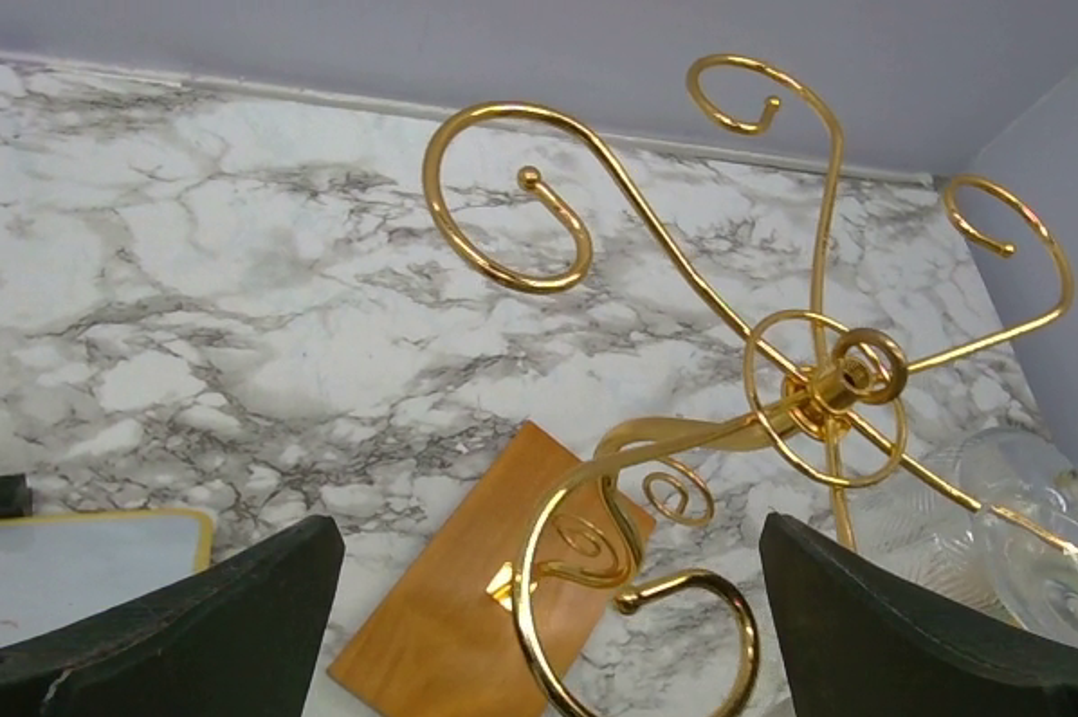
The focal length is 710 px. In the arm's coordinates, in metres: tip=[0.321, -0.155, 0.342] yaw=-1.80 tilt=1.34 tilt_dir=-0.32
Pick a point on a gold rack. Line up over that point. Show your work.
Gold rack: at (867, 370)
Going straight down, the gripper lands at: (372, 689)
Gap right in the picture ≈ 0.083 m
Gap up in the picture ≈ 0.051 m
Picture right, in the arm's axes = (cos(yaw), sin(yaw)) = (cos(-1.80), sin(-1.80)) = (-0.227, -0.974)
Picture up, in the arm's axes = (-sin(yaw), cos(yaw)) = (0.974, -0.227)
Move = gap right · picture right + gap up · picture up = 0.083 · (-0.227, -0.974) + 0.051 · (0.974, -0.227) = (0.031, -0.092) m
Goal = tip + move = (0.321, -0.155) + (0.031, -0.092) = (0.352, -0.247) m
Distance to move = √(0.031² + (-0.092)²) = 0.097 m
Lined up already (within 0.02 m)? 0.097 ≥ 0.02, so no
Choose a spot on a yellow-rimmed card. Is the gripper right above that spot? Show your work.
Yellow-rimmed card: at (69, 566)
Going straight down, the gripper lands at: (372, 689)
Gap right in the picture ≈ -0.162 m
Gap up in the picture ≈ 0.053 m
Picture right, in the arm's axes = (cos(yaw), sin(yaw)) = (cos(-1.80), sin(-1.80)) = (-0.227, -0.974)
Picture up, in the arm's axes = (-sin(yaw), cos(yaw)) = (0.974, -0.227)
Move = gap right · picture right + gap up · picture up = -0.162 · (-0.227, -0.974) + 0.053 · (0.974, -0.227) = (0.088, 0.146) m
Goal = tip + move = (0.321, -0.155) + (0.088, 0.146) = (0.409, -0.009) m
Distance to move = √(0.088² + 0.146²) = 0.170 m
Lined up (within 0.02 m)? 0.170 ≥ 0.02, so no
